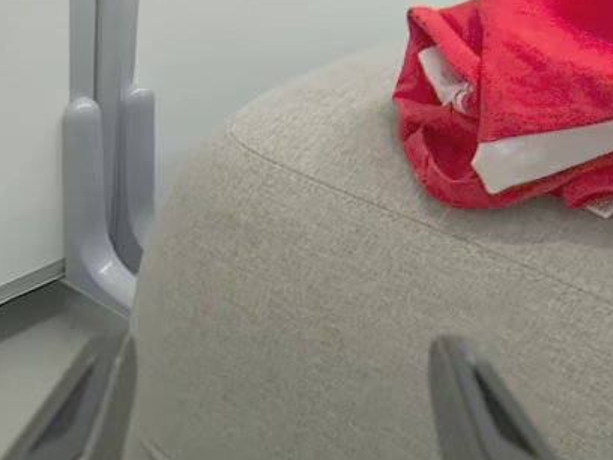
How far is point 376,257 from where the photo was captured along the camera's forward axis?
0.360 meters

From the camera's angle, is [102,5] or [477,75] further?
[102,5]

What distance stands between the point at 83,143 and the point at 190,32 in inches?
6.70

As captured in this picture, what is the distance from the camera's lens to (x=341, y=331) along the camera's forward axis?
14.28 inches

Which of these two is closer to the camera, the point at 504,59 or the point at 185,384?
the point at 504,59

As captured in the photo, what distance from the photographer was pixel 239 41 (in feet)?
2.710

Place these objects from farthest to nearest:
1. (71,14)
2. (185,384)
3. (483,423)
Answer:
(71,14) > (185,384) > (483,423)

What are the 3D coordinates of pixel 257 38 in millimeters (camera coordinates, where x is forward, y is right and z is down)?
(852, -53, -213)

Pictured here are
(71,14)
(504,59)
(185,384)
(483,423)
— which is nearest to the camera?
(483,423)

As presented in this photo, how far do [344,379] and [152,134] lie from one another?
45.6 cm

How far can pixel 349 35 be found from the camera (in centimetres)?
101.0

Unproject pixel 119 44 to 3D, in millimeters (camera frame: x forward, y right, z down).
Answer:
(678, -167, -167)

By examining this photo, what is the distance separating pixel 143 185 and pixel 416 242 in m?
0.465

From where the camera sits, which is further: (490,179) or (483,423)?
(490,179)

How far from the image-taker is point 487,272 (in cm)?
34.2

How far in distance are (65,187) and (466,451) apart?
644mm

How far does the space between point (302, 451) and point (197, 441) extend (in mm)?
80

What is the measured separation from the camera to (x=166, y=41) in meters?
0.731

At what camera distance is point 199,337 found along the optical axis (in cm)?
41.4

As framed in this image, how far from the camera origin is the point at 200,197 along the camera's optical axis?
1.366 feet

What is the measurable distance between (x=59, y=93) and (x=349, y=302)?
1.282ft

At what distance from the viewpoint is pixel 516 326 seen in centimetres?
33.1

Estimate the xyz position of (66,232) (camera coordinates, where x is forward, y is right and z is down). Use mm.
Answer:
(702, -229, 1)
